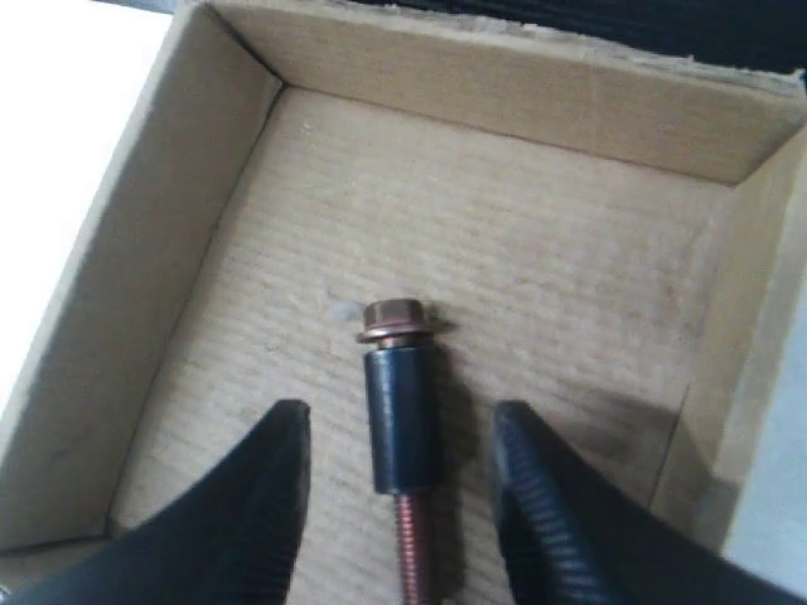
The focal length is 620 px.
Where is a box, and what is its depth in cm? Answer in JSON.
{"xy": [151, 252], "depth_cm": 18.0}
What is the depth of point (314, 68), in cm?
18.0
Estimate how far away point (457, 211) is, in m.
0.17
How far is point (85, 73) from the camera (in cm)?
23.0
